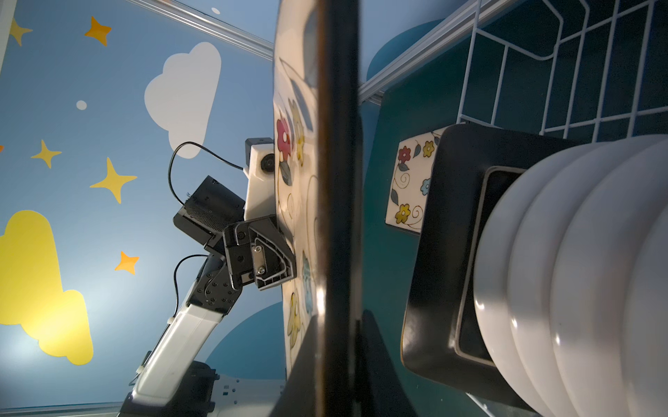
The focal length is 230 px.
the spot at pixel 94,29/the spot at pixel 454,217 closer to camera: the spot at pixel 454,217
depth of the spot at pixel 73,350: 62.0 centimeters
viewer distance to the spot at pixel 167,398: 34.8 centimeters
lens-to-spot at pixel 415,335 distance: 19.1 centimeters
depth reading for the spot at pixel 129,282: 65.0 centimeters
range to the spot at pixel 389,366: 6.7 centimeters
